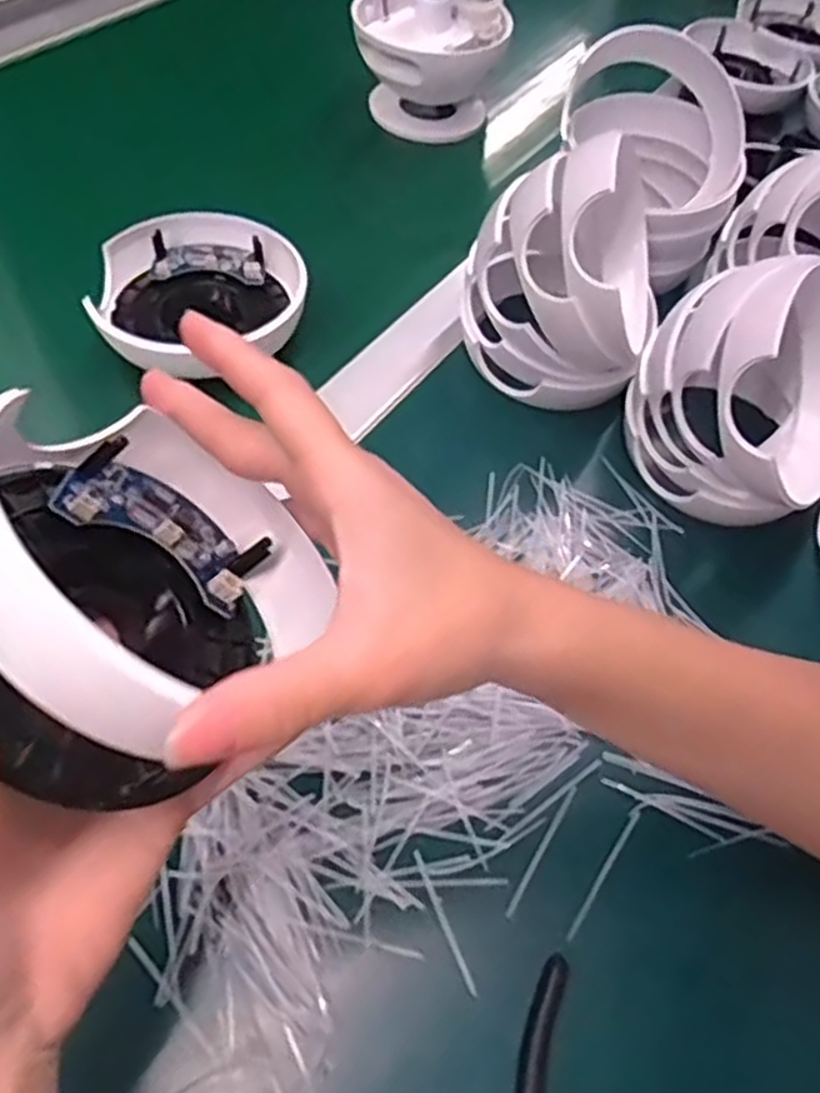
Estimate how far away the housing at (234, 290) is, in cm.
47.0
